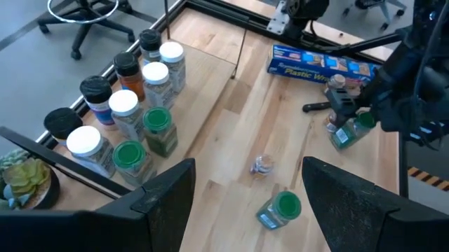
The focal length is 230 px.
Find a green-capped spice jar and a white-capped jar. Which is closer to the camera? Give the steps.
Green-capped spice jar: at (161, 136), depth ≈ 36.6 cm
White-capped jar: at (91, 148), depth ≈ 31.9 cm
Depths: 31.9 < 36.6
Answer: white-capped jar
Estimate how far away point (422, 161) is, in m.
1.47
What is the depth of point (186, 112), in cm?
49.5
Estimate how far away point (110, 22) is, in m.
1.65
